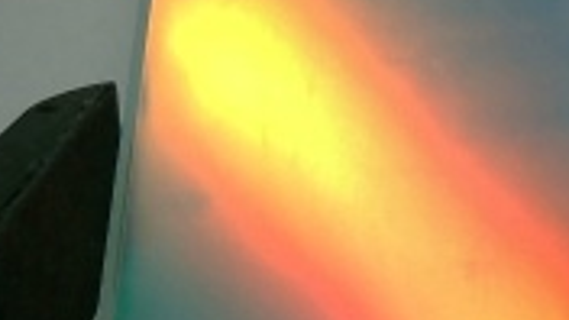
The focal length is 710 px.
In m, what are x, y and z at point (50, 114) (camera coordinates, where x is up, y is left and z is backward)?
(0.006, 0.028, -0.085)

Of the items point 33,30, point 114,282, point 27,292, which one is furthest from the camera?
point 33,30

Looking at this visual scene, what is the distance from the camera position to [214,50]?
0.10m

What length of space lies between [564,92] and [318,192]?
0.04 metres

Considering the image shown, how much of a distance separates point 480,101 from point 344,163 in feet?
0.07

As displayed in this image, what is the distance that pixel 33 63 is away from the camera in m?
0.13

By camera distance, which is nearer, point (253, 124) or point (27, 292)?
point (27, 292)

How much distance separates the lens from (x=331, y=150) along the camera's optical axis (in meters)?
0.10

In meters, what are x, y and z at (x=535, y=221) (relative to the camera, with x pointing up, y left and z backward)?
(-0.008, -0.032, -0.090)

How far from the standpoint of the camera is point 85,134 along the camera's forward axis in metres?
0.08

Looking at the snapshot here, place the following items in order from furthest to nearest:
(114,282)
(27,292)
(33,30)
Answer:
1. (33,30)
2. (114,282)
3. (27,292)

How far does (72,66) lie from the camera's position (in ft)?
0.43

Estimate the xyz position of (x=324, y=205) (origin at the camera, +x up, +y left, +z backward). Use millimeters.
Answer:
(-6, -5, -93)

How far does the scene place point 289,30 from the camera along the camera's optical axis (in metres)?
0.10

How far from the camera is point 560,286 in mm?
87

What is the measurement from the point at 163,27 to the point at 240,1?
0.041 ft

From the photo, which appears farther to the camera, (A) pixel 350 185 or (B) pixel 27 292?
(A) pixel 350 185

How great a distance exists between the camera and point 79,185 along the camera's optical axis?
0.272ft

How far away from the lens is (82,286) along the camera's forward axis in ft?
0.28

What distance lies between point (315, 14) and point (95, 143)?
0.04 metres

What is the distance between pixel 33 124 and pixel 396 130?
0.05m

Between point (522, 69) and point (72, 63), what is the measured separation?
3.15 inches

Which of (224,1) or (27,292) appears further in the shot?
(224,1)
